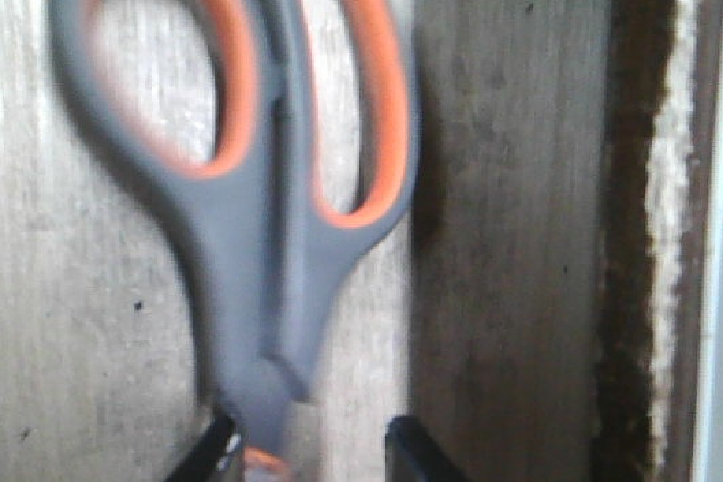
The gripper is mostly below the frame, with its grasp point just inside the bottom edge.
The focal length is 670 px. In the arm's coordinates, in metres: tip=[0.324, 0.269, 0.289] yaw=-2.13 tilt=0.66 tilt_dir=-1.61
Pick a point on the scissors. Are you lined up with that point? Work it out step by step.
Scissors: at (267, 251)
Where the gripper would land if lowered vertically: (236, 420)
Error right in the picture ≈ 0.006 m
Error up in the picture ≈ 0.037 m
Picture right, in the arm's axes = (cos(yaw), sin(yaw)) = (cos(-2.13), sin(-2.13)) = (-0.531, -0.848)
Picture up, in the arm's axes = (-sin(yaw), cos(yaw)) = (0.848, -0.531)
Move = error right × picture right + error up × picture up = 0.006 × (-0.531, -0.848) + 0.037 × (0.848, -0.531) = (0.028, -0.025) m
Target = tip + move = (0.324, 0.269) + (0.028, -0.025) = (0.352, 0.244) m
Length of the move = √(0.028² + (-0.025)²) = 0.038 m
Lined up (within 0.02 m)? 0.038 ≥ 0.02, so no
